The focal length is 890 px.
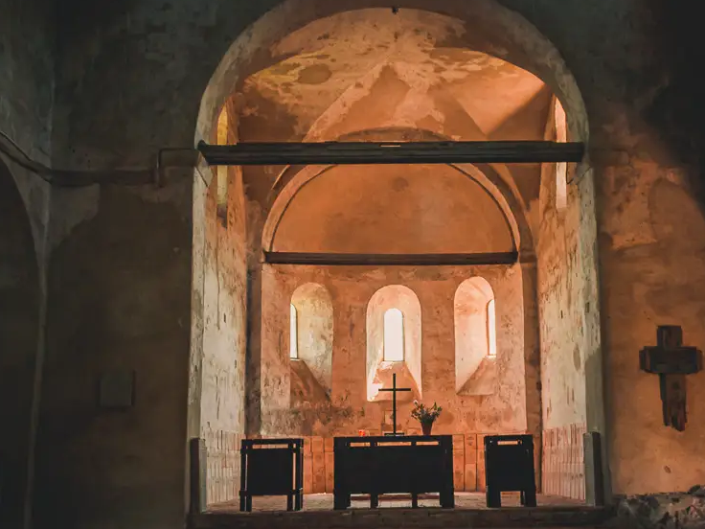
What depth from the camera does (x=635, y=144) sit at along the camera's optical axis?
9.21 metres

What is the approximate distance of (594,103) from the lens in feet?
30.6

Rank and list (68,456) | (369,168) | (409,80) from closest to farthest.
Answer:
1. (68,456)
2. (409,80)
3. (369,168)

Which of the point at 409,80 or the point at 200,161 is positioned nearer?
the point at 200,161

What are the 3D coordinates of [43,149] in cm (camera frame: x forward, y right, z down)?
(927, -314, -117)

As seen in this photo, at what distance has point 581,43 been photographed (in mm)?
9450

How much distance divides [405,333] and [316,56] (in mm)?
6475

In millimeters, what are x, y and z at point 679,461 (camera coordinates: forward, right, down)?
(8489, 3172, 1909)

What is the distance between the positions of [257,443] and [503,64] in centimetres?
671

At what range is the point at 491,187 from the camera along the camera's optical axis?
51.4 feet

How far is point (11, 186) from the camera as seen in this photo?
8561 millimetres

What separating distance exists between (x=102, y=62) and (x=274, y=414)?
24.8ft

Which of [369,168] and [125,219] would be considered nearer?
[125,219]

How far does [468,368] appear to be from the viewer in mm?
16622

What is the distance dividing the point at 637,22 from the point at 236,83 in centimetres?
449

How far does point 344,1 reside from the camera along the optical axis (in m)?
10.1

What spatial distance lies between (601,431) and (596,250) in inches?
71.8

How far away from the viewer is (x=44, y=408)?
349 inches

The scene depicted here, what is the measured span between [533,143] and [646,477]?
12.4 ft

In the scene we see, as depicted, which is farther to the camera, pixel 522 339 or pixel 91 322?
pixel 522 339

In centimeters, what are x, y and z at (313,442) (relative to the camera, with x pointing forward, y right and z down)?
(1556, -67, 310)

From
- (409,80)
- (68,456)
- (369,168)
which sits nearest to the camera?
(68,456)

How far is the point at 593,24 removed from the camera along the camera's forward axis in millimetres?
9494
